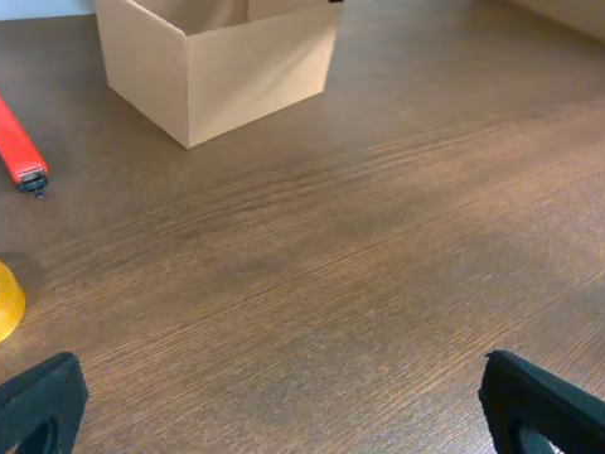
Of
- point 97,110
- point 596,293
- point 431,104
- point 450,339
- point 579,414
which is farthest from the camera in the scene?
point 431,104

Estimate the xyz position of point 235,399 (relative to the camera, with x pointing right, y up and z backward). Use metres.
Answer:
(-0.037, -0.094, -0.220)

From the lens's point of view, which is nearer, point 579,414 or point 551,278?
point 579,414

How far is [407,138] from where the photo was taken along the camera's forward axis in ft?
1.429

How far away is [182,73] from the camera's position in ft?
1.068

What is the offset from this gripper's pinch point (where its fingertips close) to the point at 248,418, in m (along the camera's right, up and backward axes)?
(-0.024, -0.067, -0.120)

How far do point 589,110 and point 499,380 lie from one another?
0.614 metres

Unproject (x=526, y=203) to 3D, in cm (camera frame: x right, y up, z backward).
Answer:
(21.0, 2.2, -39.1)

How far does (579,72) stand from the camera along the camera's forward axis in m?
0.656

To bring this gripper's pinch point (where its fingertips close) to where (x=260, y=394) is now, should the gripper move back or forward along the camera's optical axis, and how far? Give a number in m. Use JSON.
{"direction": "forward", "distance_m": 0.130}

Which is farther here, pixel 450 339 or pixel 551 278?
pixel 551 278

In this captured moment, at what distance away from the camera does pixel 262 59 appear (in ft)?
1.218

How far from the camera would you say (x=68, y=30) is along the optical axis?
485 millimetres

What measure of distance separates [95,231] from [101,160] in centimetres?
8.1

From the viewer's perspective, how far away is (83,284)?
0.252 m

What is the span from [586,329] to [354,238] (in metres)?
0.176

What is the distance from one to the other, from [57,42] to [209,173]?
0.950ft

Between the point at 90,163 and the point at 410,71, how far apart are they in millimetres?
424

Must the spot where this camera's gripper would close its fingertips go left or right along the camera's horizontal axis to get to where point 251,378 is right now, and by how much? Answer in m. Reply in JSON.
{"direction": "left", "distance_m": 0.025}

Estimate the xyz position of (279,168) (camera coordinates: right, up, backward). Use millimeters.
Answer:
(-21, 52, -366)

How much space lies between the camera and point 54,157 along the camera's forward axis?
1.076ft

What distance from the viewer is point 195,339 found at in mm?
240

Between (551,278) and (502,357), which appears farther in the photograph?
(551,278)

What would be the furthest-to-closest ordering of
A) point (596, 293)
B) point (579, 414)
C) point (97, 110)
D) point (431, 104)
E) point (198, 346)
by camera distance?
point (431, 104), point (97, 110), point (596, 293), point (198, 346), point (579, 414)

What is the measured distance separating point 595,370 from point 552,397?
25.8 centimetres

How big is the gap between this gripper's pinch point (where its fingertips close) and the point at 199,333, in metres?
0.162

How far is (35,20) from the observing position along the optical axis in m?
0.489
